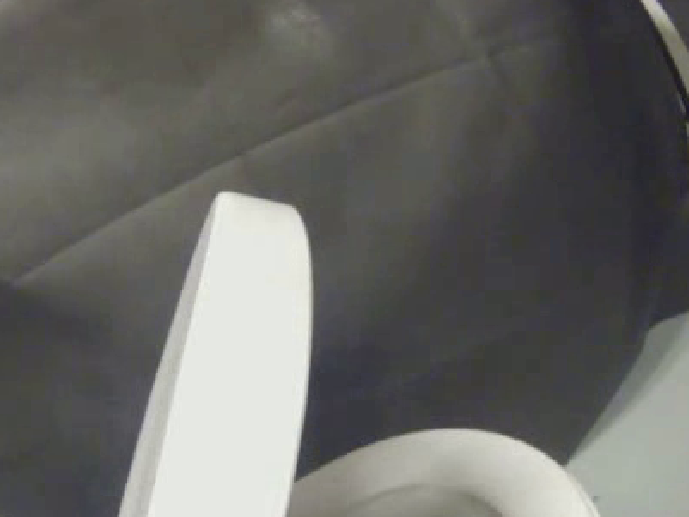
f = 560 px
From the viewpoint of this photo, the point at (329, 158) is 67.1 centimetres away.
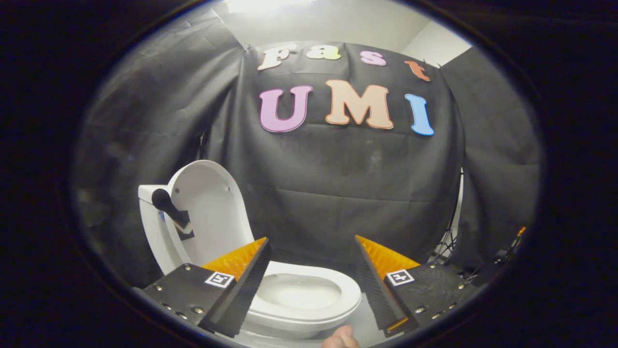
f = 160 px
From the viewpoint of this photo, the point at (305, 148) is 76.4 centimetres away.
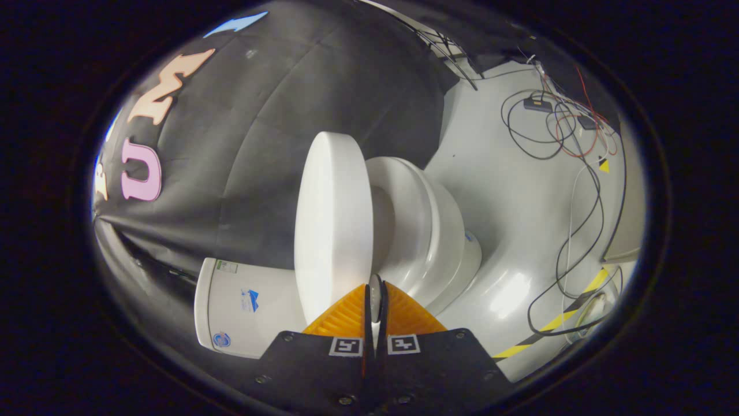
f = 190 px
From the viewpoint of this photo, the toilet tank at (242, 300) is 33.3 centimetres away.
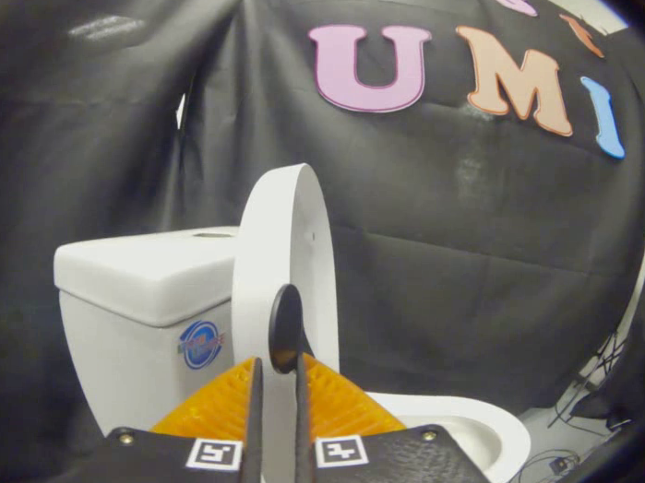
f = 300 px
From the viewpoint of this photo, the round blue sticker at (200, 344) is 18.3 centimetres away.
